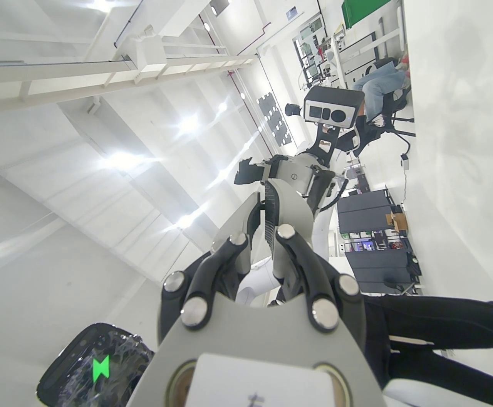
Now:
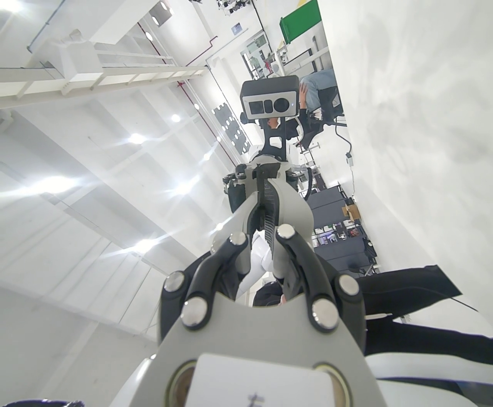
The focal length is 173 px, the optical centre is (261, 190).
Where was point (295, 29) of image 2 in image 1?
[359, 11]
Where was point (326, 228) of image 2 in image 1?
[363, 234]
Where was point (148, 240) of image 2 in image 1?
[189, 216]
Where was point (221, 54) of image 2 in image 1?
[272, 41]
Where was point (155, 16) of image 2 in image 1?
[214, 6]
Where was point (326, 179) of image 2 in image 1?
[370, 180]
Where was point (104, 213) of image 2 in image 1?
[158, 188]
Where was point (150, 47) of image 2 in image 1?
[206, 38]
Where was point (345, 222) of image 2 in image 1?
[387, 231]
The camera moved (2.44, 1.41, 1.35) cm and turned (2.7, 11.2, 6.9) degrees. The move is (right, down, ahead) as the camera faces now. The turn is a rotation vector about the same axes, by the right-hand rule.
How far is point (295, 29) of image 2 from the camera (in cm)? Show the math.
Match in image 1: (359, 11)
Lens distortion: small
Corrected for the turn = (359, 11) rotated by (-2.7, -11.2, -6.9) degrees = (297, 32)
Parallax in y = 32 - 29 = 3 px, too small to triangulate
Depth: about 194.1 cm
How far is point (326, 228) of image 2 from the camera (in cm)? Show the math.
Match in image 1: (363, 234)
Lens distortion: small
Corrected for the turn = (363, 234) rotated by (-2.7, -11.2, -6.9) degrees = (327, 229)
Parallax in x = 327 - 326 = 1 px, too small to triangulate
Depth: about 458.6 cm
